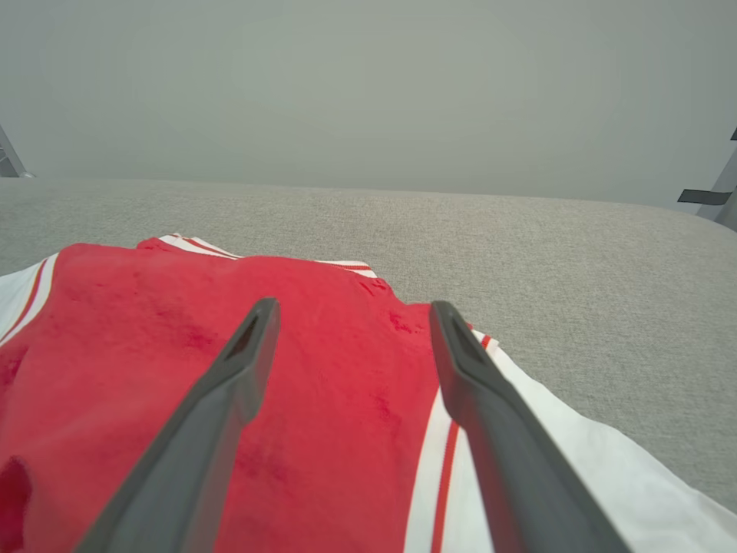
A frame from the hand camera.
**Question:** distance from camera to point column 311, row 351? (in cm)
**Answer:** 17.1 cm

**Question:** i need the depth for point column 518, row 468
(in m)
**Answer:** 0.063 m

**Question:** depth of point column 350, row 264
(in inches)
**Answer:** 10.5 in

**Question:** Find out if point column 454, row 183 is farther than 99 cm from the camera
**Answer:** no

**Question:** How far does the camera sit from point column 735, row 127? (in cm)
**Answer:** 48.5 cm

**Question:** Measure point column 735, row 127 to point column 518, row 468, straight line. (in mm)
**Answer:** 646 mm

